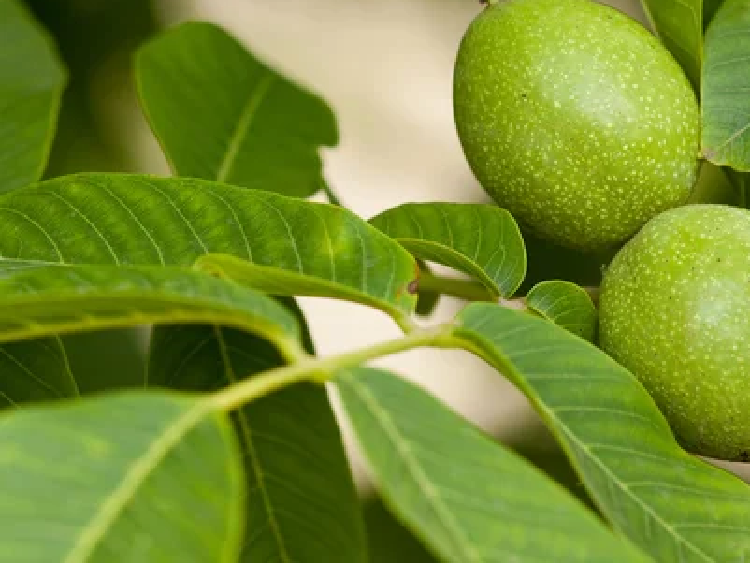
- Compare the depth of the green walnut seen at (575, 116) and the leaf stem seen at (324, 367); which is closer to the camera? Answer in a sentence.
- The leaf stem is the nearer one.
- I need the width of the leaf stem seen at (324, 367). Tell me briefly.
- Just about 0.3 cm.
